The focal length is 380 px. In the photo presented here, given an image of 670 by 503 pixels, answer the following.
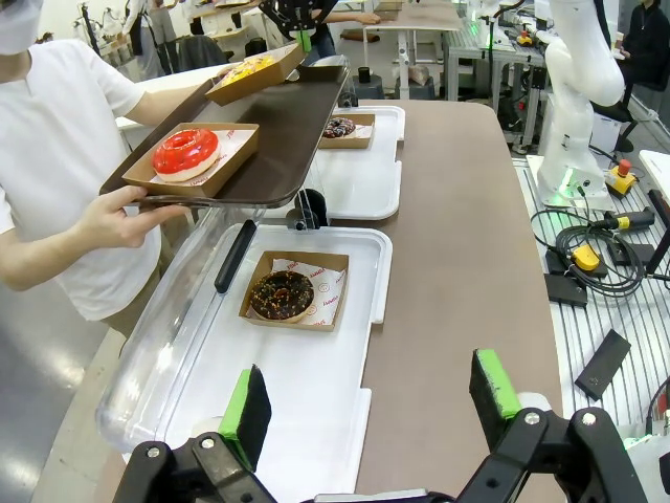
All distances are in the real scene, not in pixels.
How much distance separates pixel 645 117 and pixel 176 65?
169.27 inches

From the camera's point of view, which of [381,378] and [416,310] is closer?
[381,378]

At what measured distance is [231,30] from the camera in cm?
322.3

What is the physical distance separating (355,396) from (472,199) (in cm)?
45.0

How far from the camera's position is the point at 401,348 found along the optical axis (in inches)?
19.69

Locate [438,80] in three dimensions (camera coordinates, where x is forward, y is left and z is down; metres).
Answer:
(3.164, -0.961, -1.631)

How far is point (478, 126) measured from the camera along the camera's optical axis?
0.894 metres

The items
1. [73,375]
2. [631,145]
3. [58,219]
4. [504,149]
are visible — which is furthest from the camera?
[631,145]

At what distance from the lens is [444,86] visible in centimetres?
283.1

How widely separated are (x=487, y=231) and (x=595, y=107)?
1.939 meters

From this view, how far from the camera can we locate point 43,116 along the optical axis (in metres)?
0.454

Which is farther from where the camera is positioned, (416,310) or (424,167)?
(424,167)

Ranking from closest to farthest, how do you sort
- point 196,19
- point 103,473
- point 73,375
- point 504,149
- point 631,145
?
point 103,473 → point 504,149 → point 73,375 → point 631,145 → point 196,19

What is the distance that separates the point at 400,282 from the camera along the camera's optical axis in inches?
22.73

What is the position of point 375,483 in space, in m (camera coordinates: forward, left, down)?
(0.380, -0.047, 0.260)

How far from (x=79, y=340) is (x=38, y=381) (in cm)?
34.9

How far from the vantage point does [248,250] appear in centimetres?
62.9

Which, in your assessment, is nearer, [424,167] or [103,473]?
[103,473]

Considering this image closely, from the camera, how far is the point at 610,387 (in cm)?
52.9

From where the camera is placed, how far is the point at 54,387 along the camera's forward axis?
4.786ft

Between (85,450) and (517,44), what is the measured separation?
3.268 m

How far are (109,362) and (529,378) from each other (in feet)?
5.846

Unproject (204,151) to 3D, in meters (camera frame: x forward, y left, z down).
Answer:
(0.402, 0.147, -0.119)
